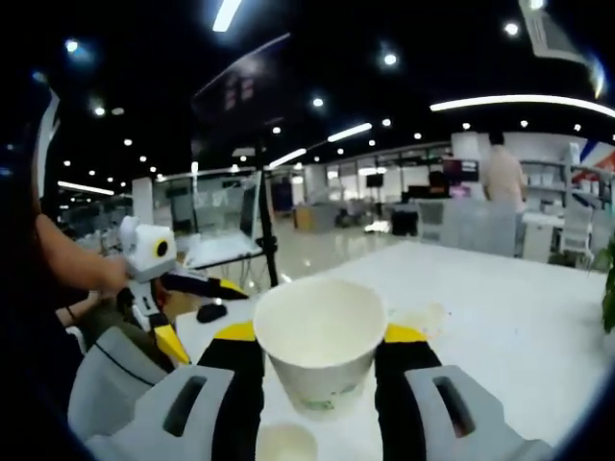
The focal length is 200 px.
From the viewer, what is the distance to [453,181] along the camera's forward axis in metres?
2.37

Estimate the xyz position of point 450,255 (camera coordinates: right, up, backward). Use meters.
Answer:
(0.634, -0.107, -0.817)

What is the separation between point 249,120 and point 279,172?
5.79 m

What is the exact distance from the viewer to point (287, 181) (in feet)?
19.97

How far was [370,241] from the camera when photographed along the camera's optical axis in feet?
14.44

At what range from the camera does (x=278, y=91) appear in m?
0.49

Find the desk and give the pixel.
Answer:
(500,317)

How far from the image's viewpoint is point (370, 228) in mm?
5384

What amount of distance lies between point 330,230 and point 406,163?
3.08m

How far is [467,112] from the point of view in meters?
2.93

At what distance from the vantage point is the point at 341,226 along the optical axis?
6.06 m

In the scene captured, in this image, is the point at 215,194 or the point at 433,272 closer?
the point at 433,272

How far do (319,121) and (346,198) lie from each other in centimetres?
256.5

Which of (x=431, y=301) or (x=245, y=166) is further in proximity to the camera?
(x=245, y=166)

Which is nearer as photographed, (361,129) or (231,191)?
(361,129)

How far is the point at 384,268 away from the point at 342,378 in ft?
2.47

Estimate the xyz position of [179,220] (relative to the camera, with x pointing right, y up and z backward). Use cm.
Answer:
(-471.9, 44.8, -582.8)

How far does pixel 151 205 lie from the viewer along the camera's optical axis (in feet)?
17.25
